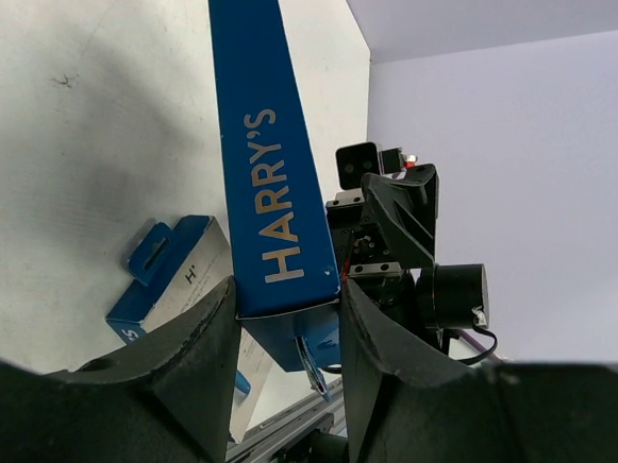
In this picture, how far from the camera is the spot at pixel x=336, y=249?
Looks like 33.3 cm.
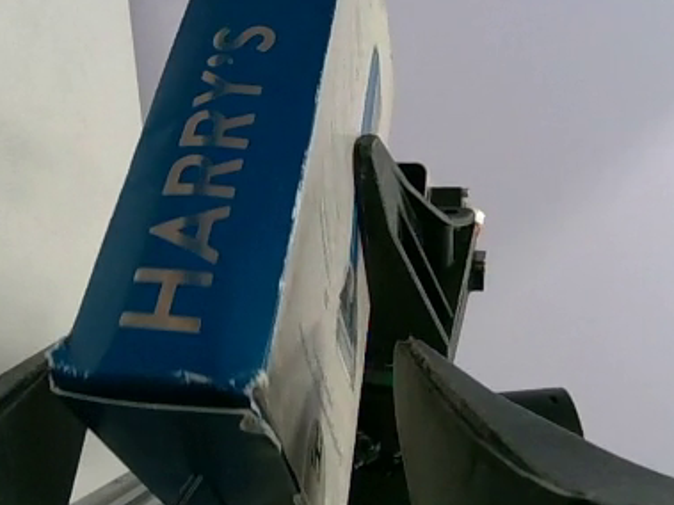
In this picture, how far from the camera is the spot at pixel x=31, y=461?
Looks like 10.5 cm.
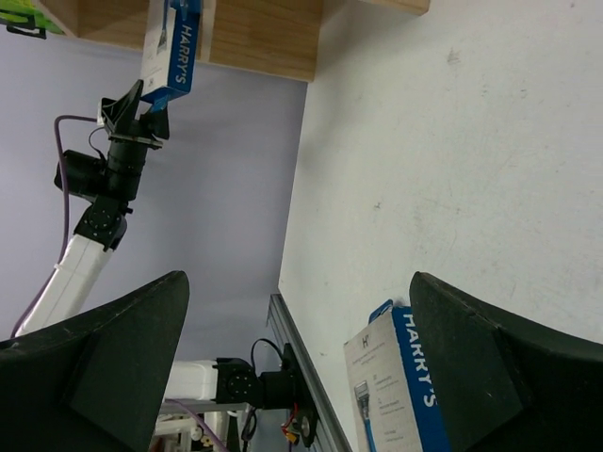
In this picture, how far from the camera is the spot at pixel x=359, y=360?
Looks like 36.5 cm.
